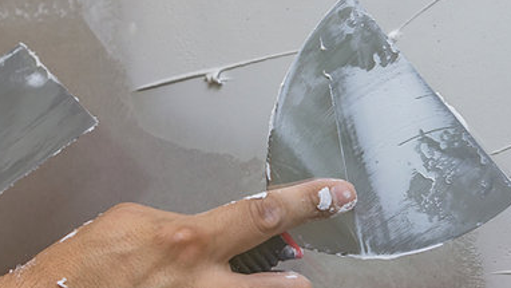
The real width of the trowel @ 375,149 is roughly 12.7cm.
